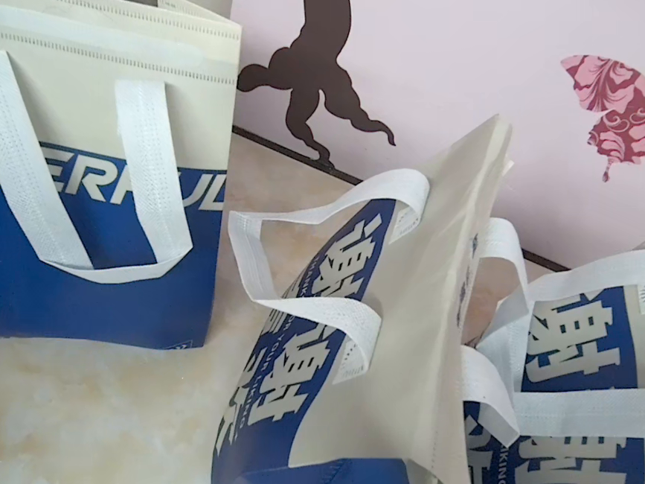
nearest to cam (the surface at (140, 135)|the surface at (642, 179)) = surface at (140, 135)
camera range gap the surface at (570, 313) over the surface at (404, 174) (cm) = 7.5
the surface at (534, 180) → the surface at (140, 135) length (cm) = 47.1
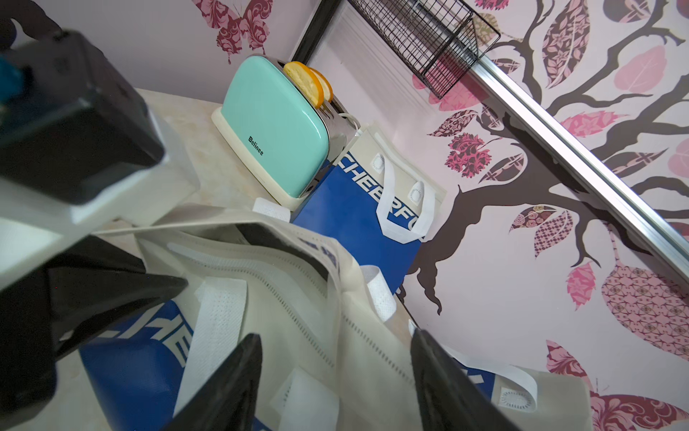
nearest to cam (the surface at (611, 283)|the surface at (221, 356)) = surface at (221, 356)
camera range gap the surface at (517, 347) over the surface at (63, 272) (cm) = 38.8
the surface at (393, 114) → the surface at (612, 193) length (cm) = 40.5
